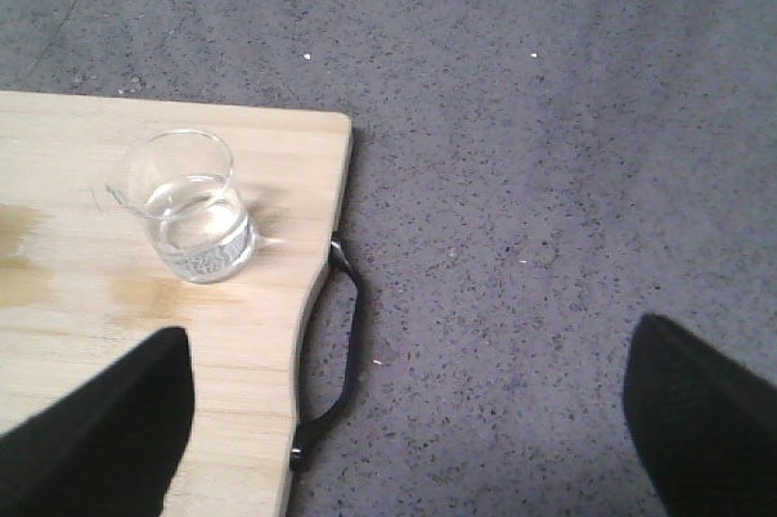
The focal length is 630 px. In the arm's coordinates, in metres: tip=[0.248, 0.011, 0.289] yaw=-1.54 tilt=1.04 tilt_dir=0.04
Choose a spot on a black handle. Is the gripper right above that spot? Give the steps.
Black handle: pixel (313, 430)
Going straight down, the gripper lands: below the picture
Offset right in the picture: about -0.050 m
Offset up in the picture: about 0.045 m
Picture right, in the arm's axes = (cos(yaw), sin(yaw)) = (cos(-1.54), sin(-1.54)) = (0.031, -1.000)
Picture up, in the arm's axes = (-sin(yaw), cos(yaw)) = (1.000, 0.031)
Move = offset right * picture right + offset up * picture up = -0.050 * (0.031, -1.000) + 0.045 * (1.000, 0.031) = (0.043, 0.051) m
Goal = tip + move = (0.248, 0.011) + (0.043, 0.051) = (0.291, 0.062) m
Distance to move = sqrt(0.043^2 + 0.051^2) = 0.067 m
Lined up (within 0.02 m)? 0.067 >= 0.02, so no
